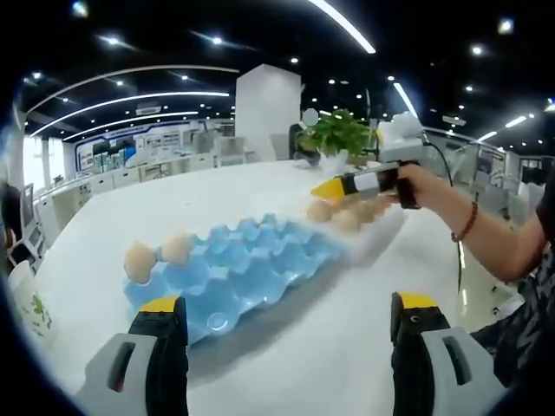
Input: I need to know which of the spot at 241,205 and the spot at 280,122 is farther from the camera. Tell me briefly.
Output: The spot at 280,122, I'd say.
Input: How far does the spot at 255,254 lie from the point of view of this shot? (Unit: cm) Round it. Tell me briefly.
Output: Maybe 18 cm.
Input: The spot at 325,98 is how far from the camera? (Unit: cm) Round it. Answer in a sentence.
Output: The depth is 431 cm.
